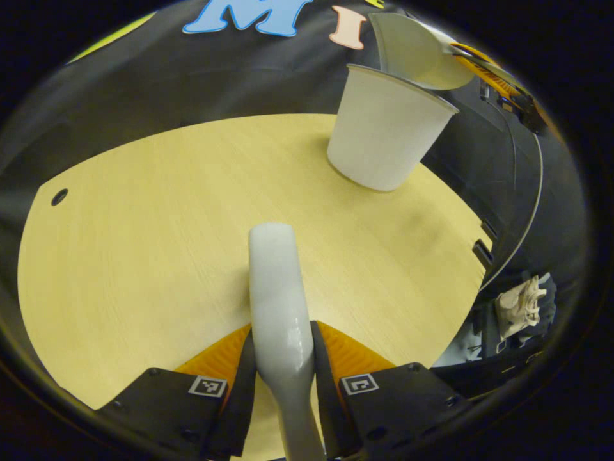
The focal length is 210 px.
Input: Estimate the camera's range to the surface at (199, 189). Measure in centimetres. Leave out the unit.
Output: 27.1
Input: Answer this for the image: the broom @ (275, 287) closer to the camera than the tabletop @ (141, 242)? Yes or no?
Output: Yes.
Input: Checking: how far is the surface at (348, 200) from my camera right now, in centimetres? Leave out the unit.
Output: 33.3
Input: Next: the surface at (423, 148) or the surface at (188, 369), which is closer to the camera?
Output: surface at (188, 369)
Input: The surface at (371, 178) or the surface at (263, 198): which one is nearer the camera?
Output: surface at (263, 198)
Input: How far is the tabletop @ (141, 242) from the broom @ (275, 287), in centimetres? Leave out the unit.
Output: 21.2
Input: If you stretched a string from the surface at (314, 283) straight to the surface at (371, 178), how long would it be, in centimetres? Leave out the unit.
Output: 24.3
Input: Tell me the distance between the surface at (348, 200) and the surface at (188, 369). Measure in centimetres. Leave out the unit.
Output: 32.7
